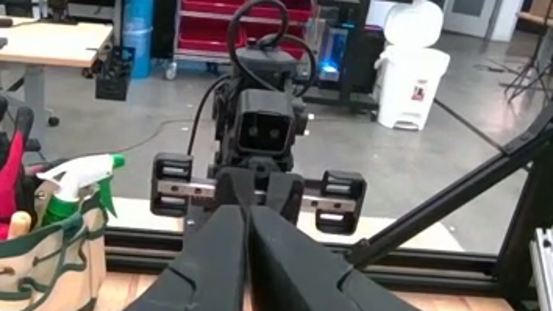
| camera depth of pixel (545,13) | 517.8 centimeters. |
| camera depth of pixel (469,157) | 367.1 centimeters. |
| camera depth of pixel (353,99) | 415.6 centimeters. |
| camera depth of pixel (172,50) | 435.7 centimeters. |
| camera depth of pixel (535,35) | 554.7 centimeters. |
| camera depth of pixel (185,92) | 405.7 centimeters. |
